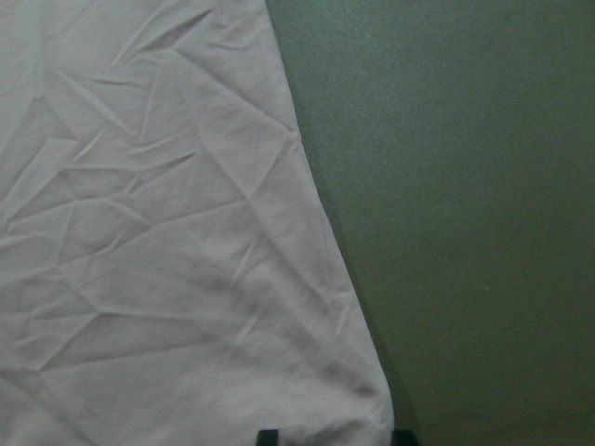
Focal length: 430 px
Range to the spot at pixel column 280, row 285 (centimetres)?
about 17.5 cm
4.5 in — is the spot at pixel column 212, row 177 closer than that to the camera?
nope
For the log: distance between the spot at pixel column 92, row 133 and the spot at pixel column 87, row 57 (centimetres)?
about 4.1 cm
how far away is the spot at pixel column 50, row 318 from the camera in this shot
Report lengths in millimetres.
about 179 mm
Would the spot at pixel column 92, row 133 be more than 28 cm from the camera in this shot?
nope
